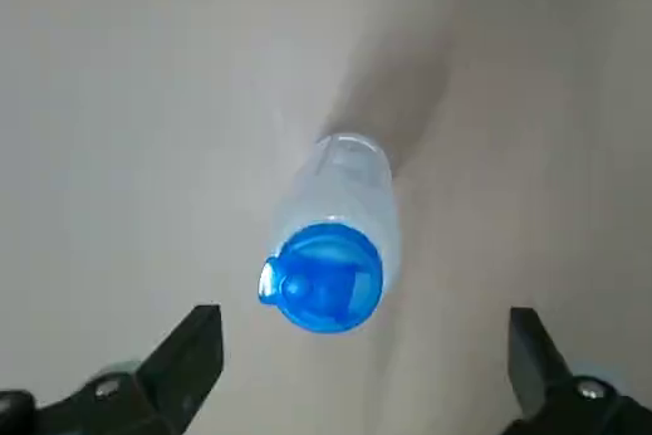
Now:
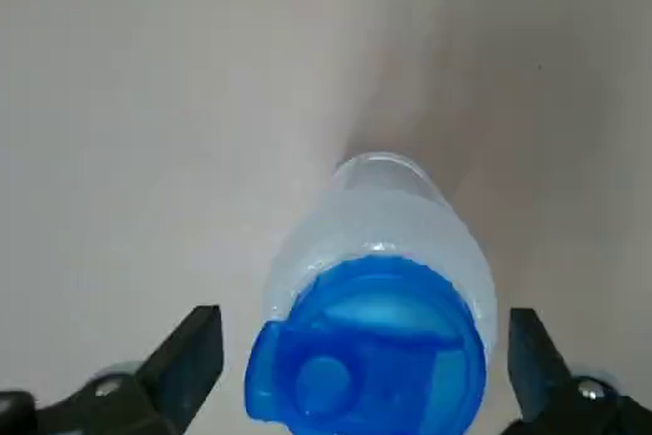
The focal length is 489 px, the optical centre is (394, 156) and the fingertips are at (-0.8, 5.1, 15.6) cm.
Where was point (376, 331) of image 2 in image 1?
[326, 261]
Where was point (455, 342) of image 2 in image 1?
[366, 268]
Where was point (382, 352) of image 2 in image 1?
[329, 271]
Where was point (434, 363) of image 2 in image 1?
[354, 278]
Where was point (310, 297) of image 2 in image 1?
[291, 244]
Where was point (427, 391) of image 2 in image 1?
[351, 290]
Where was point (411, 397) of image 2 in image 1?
[342, 292]
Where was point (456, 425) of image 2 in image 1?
[366, 307]
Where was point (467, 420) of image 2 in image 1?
[373, 306]
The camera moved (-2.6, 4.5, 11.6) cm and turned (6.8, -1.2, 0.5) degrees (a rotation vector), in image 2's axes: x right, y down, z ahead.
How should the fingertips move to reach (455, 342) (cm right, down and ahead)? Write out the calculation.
Same point in image 1: (366, 268)
Lens distortion: small
Without the rotation = (366, 268) rotated by (-6.8, 1.2, -0.5) degrees = (377, 331)
Disparity in x = 377 − 455 = -78 px
Pixels from centre = 377 − 394 = -17 px
Depth = (focal length × move right − pixels from centre × move ahead) ÷ disparity = (489 × (-2.6) − (-17) × 11.6) ÷ (-78) = (-1271.4 − (-197.2)) ÷ (-78) = -1074.2 ÷ (-78) = 13.8 cm
Right of the camera = (x − centre x) × depth ÷ focal length = (455 − 394) × 13.8 ÷ 489 = 1.7 cm
Down from the camera = (y − centre y) × depth ÷ focal length = (342 − 156) × 13.8 ÷ 489 = 5.2 cm
Offset = (right, down, depth) − fingertips = (1.7, 5.2, 13.8) − (-0.8, 5.1, 15.6) = (2.5, 0.1, -1.8) cm
Would the fingertips close on that exact spot? maybe
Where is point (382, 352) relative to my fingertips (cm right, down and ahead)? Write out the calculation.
Same point in image 1: (329, 271)
Lens distortion: small
Without the rotation = (329, 271) rotated by (-6.8, 1.2, -0.5) degrees = (339, 334)
Disparity in x = 339 − 382 = -43 px
Pixels from centre = 339 − 394 = -55 px
Depth = (focal length × move right − pixels from centre × move ahead) ÷ disparity = (489 × (-2.6) − (-55) × 11.6) ÷ (-43) = (-1271.4 − (-638)) ÷ (-43) = -633.4 ÷ (-43) = 14.7 cm
Right of the camera = (x − centre x) × depth ÷ focal length = (382 − 394) × 14.7 ÷ 489 = -0.4 cm
Down from the camera = (y − centre y) × depth ÷ focal length = (352 − 156) × 14.7 ÷ 489 = 5.9 cm
Offset = (right, down, depth) − fingertips = (-0.4, 5.9, 14.7) − (-0.8, 5.1, 15.6) = (0.4, 0.8, -0.9) cm
Would the fingertips close on that exact spot? yes
